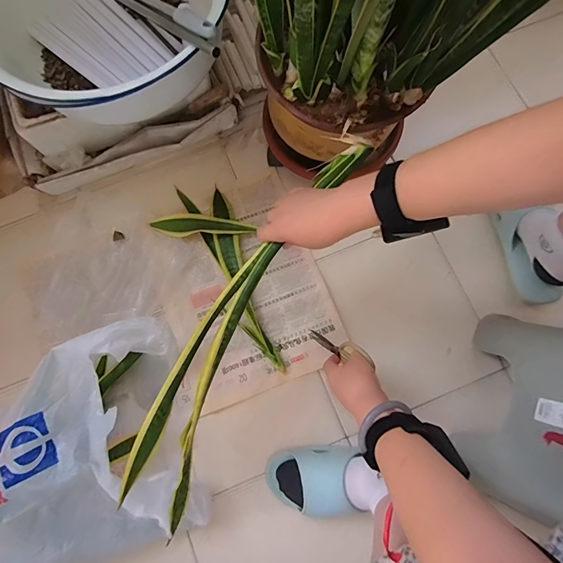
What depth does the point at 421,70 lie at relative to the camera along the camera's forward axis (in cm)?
46.3

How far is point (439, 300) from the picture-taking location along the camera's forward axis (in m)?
0.73

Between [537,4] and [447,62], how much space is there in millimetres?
108

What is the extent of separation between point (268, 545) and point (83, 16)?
89.8 cm

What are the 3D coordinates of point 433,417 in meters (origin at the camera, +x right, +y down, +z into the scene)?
(0.250, 0.222, 0.665)

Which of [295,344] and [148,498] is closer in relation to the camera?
[148,498]

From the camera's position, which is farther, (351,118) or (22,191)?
(22,191)

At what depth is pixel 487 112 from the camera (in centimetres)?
126.0

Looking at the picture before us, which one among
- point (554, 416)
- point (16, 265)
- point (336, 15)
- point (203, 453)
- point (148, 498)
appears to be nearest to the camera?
point (336, 15)

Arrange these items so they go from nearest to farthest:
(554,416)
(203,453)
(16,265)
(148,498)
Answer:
(554,416) < (148,498) < (203,453) < (16,265)

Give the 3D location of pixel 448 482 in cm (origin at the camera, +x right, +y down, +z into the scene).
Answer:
(14.4, 17.3, 35.3)

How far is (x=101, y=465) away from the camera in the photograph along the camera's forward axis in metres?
0.55

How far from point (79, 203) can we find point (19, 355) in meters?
0.30

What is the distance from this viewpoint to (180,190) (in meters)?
0.74

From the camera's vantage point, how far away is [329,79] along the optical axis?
0.47 m

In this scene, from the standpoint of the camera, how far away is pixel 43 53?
560mm

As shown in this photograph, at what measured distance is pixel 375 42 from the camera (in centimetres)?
40.9

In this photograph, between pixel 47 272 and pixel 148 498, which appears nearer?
pixel 148 498

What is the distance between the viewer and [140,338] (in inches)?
22.61

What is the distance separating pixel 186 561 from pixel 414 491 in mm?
480

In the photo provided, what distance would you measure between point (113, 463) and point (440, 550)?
47.4 centimetres

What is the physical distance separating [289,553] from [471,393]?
0.40m

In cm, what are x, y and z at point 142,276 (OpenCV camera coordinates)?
(-25.0, -1.1, 67.5)
